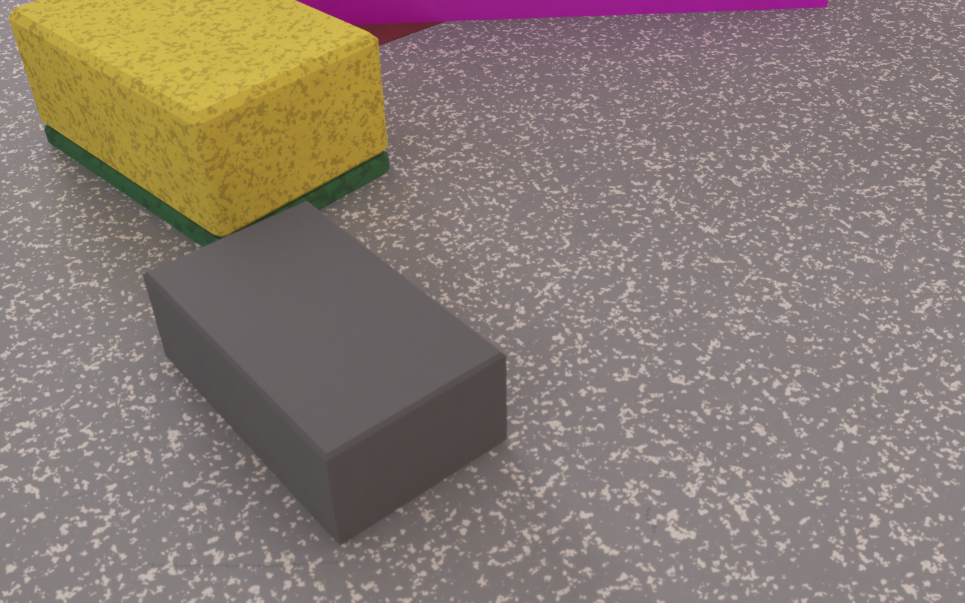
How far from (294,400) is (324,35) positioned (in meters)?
0.112

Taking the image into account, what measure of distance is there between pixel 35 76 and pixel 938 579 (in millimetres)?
248

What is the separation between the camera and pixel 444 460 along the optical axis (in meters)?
0.202

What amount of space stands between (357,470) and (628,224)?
0.113 meters

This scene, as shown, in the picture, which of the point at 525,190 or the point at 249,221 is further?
the point at 525,190

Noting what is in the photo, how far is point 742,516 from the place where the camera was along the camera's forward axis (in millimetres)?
198

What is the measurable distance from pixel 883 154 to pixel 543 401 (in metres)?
0.134

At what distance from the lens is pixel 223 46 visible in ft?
0.856

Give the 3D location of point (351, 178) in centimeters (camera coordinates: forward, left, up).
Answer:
(27.9, 3.4, 3.2)

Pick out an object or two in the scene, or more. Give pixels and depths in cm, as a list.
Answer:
- sponge [208,103]: 23.9 cm

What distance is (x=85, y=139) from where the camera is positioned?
28.3 cm

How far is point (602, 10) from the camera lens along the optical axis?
1.184ft

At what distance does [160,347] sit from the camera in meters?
0.237

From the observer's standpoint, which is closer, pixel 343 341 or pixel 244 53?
pixel 343 341

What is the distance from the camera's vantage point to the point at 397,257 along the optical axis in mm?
261

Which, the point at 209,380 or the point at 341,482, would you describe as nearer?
the point at 341,482

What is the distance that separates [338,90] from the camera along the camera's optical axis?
0.263 m

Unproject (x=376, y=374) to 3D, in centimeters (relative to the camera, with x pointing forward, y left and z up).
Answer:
(19.4, 1.9, -1.3)
